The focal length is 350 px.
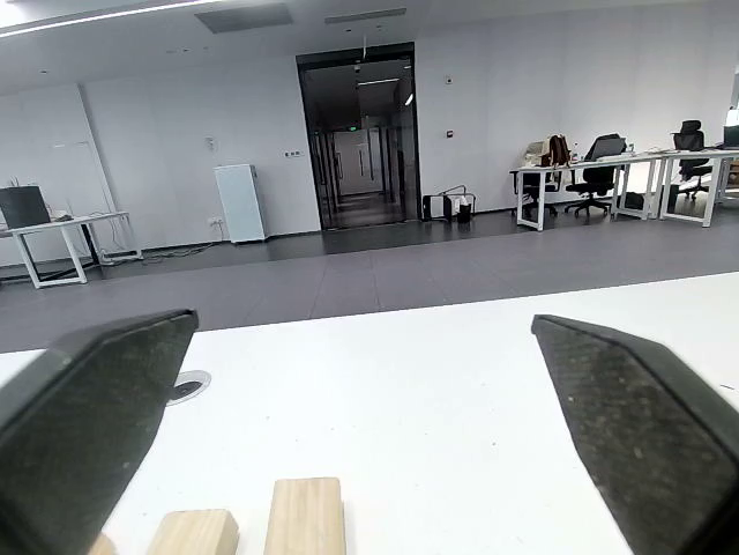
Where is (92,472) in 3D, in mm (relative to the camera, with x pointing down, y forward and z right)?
(29, 58, -46)

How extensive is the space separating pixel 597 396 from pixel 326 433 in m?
0.213

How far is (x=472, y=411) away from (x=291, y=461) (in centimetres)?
13.3

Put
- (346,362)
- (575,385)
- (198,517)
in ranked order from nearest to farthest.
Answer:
(575,385), (198,517), (346,362)

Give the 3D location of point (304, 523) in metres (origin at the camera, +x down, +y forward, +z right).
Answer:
(0.105, 0.163, -0.030)

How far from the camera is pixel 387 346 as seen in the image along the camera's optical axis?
1.193 ft

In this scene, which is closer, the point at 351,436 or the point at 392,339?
the point at 351,436

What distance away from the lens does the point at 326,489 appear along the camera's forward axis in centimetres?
18.3

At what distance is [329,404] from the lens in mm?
284

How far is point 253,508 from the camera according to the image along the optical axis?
19.3 centimetres

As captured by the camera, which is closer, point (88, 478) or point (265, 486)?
point (88, 478)

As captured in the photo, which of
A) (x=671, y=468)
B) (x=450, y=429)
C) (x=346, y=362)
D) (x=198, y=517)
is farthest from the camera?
(x=346, y=362)

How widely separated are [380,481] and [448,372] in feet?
0.423

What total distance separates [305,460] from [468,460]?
0.339ft

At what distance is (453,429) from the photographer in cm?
24.2

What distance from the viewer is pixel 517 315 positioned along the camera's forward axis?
413 mm

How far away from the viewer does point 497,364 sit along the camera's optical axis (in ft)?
1.034

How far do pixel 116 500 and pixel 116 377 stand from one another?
0.023 m

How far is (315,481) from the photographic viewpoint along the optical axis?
7.44 inches

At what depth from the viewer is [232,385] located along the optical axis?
1.055 ft

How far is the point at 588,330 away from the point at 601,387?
1.2cm

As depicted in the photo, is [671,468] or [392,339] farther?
[392,339]

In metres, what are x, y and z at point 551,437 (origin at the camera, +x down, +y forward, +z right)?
(0.092, 0.228, 0.119)
